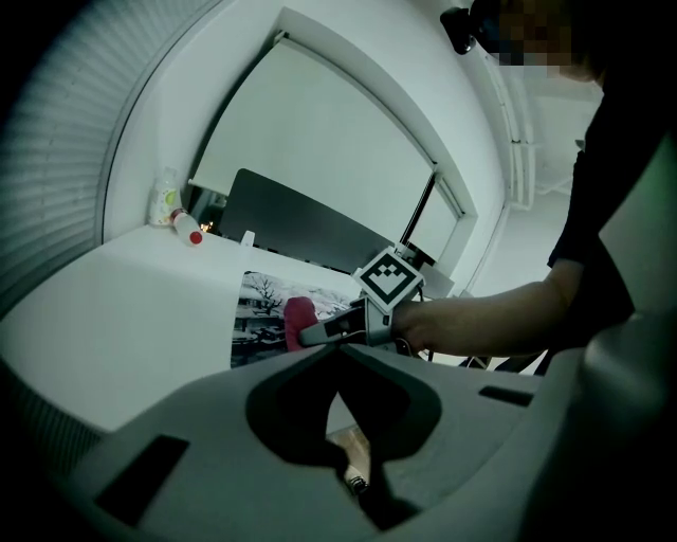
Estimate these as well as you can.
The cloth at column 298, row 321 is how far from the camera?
238 mm
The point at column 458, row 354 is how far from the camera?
149 mm
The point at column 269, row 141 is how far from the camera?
536 mm
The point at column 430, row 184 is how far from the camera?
1166 mm
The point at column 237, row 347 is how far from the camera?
185 mm
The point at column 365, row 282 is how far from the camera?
195 mm
